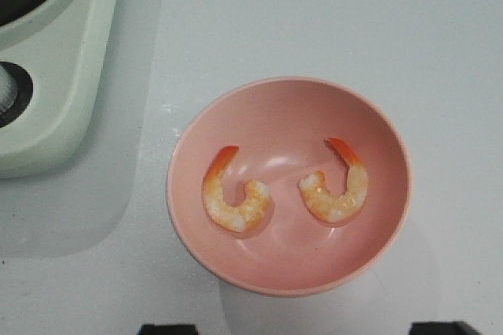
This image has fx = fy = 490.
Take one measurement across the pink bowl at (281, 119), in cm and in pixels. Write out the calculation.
Real size ≈ 13.4 cm
Edges: (167, 187), (410, 187)
Size in the image = 410 − 167 = 243 px
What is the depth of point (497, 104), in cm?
35.8
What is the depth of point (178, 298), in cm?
30.9
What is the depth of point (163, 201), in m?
0.34
